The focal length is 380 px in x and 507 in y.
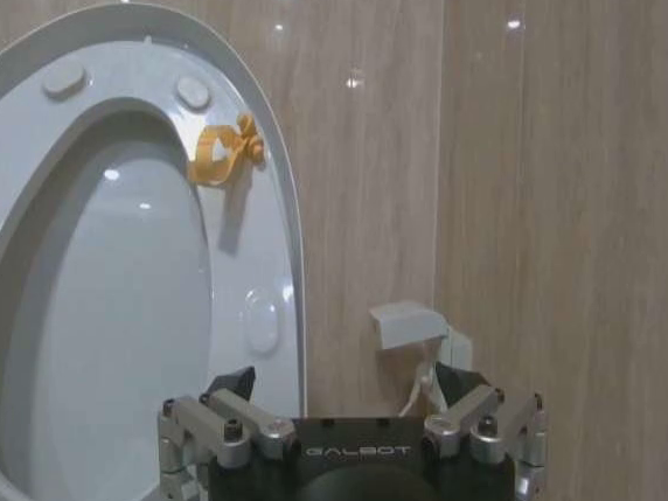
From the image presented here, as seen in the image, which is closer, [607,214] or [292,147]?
[607,214]

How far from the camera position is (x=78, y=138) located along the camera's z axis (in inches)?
15.37

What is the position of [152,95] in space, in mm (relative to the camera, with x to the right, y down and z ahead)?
(-192, -123, 402)

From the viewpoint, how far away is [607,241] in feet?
1.327

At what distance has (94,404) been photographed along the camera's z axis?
1.220 feet

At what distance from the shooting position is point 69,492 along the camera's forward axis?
342 millimetres

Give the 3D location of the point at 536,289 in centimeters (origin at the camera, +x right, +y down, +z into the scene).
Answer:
(27.5, 3.9, 51.2)

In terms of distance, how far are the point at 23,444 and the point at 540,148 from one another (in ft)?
2.109

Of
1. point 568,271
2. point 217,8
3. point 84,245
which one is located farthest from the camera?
point 217,8

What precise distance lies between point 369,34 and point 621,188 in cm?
49.1

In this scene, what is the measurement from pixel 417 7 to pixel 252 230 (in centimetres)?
57.4

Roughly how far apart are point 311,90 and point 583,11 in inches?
16.64

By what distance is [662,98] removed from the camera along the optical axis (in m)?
0.358

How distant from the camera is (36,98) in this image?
38.2 centimetres

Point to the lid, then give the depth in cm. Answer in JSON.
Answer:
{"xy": [131, 34], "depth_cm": 44.9}

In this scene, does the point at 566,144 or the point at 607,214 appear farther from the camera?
the point at 566,144

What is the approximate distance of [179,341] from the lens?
1.308 ft

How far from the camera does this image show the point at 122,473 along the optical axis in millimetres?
361
